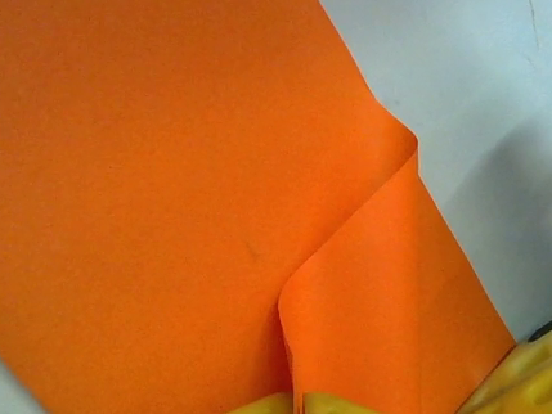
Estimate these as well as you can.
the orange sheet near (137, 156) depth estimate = 0.092 meters
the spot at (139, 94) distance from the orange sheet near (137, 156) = 0.012 meters
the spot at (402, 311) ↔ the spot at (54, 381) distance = 0.074 meters
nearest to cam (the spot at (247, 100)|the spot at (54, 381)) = the spot at (54, 381)
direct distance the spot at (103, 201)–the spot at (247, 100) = 0.037 meters
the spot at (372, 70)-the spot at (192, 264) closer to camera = the spot at (192, 264)
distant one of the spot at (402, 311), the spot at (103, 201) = the spot at (402, 311)
